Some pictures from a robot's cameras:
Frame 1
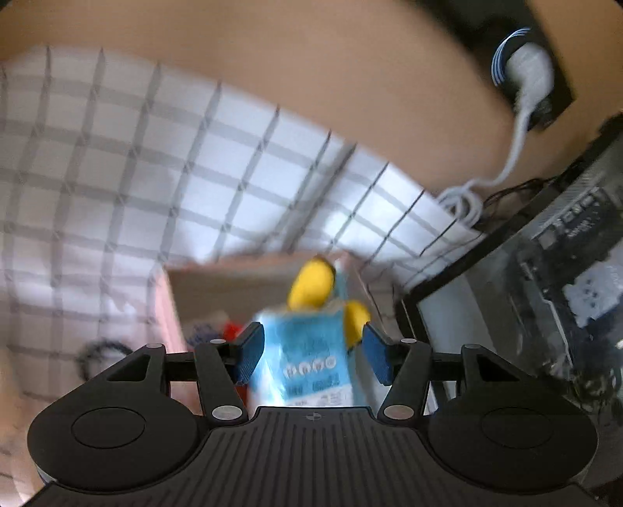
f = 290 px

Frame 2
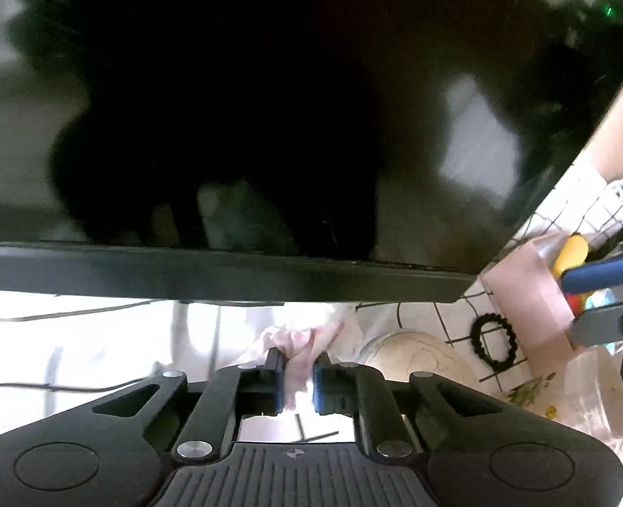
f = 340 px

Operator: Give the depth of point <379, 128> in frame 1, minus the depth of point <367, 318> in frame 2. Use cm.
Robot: 3.3 cm.
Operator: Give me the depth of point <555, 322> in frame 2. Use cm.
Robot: Around 24.3 cm.
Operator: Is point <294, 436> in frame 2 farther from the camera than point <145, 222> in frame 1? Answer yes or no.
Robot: No.
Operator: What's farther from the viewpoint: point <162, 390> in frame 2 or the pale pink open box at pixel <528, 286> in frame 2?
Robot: The pale pink open box at pixel <528, 286> in frame 2.
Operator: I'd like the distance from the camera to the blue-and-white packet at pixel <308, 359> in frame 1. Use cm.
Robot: Around 17.0 cm.
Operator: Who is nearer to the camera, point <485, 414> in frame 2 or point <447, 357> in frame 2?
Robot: Point <485, 414> in frame 2.
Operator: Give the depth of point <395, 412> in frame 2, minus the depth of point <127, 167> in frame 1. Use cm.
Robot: -10.4 cm.
